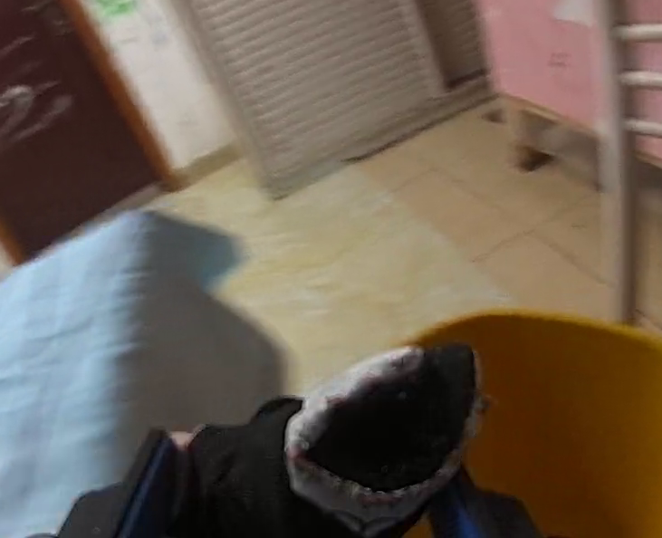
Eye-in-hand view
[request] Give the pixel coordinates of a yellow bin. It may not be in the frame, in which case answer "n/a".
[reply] 587,467
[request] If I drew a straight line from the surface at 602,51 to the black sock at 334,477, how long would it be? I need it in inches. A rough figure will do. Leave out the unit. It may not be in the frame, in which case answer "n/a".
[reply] 16
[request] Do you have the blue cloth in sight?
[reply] Yes.
